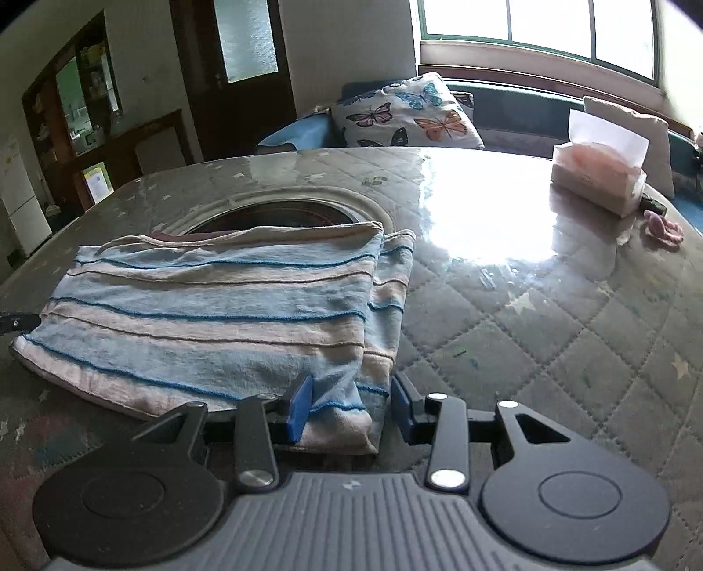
[INFO] pixel of the tissue box: (597, 179)
[INFO] point (251, 470) camera range: 5.8 centimeters.
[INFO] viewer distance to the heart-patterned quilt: Heart-patterned quilt not visible.
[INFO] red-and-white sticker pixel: Not in frame.
[INFO] point (418, 103) camera depth: 130.0 centimeters.
[INFO] depth to the garment located at (219, 307): 23.7 centimeters.
